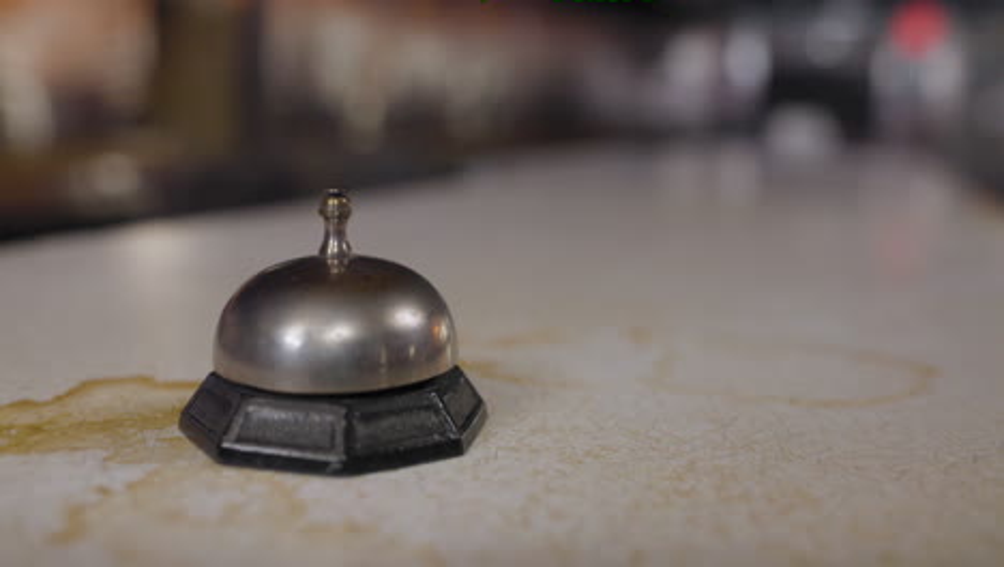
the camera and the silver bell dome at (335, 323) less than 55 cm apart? Yes
